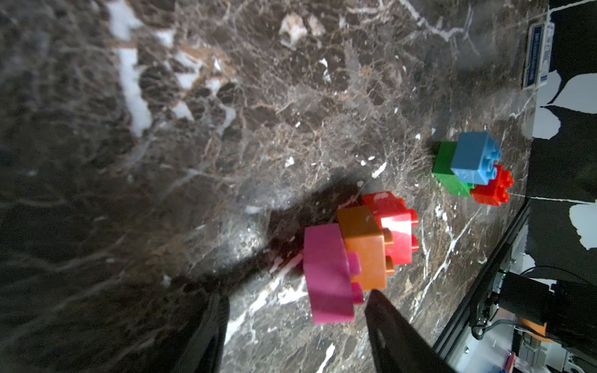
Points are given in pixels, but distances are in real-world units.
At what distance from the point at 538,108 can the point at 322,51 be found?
26.22 inches

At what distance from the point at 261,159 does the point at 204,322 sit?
6.4 cm

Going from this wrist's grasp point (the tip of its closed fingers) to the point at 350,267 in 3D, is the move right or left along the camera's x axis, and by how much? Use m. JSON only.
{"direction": "right", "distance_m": 0.026}

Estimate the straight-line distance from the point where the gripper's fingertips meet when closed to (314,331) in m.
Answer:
0.060

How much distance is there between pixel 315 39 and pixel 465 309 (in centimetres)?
42.1

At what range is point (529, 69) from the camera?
0.346 meters

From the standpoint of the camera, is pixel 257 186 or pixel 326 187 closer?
pixel 257 186

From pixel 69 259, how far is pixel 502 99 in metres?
0.467

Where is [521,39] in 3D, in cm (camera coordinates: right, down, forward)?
(35.6, -20.6, 32.5)

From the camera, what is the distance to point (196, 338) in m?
0.067

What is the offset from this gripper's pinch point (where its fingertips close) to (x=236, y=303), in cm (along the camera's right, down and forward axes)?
(-2.8, 0.5, 0.6)

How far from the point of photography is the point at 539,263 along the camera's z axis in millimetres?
569

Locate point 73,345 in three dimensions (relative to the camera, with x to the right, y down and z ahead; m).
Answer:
(-0.073, 0.051, 0.069)

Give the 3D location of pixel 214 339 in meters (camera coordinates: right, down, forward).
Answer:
(-0.030, 0.057, 0.081)

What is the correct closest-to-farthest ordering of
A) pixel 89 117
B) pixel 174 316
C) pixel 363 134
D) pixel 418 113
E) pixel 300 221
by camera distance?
1. pixel 89 117
2. pixel 174 316
3. pixel 300 221
4. pixel 363 134
5. pixel 418 113

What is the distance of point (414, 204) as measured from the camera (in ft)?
0.632

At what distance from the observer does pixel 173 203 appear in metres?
0.081

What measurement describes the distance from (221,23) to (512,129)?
1.608 ft

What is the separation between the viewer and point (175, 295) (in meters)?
0.085

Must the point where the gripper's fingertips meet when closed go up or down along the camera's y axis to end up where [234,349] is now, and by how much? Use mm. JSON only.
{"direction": "down", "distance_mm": 28}

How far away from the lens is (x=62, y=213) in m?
0.064

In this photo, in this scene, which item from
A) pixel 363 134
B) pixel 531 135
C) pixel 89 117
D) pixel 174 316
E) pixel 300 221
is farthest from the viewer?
pixel 531 135

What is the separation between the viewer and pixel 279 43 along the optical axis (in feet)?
0.318

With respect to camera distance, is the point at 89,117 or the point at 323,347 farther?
the point at 323,347

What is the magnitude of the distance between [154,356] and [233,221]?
58mm

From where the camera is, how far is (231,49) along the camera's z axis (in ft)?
0.281

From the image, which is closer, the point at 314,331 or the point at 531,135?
the point at 314,331
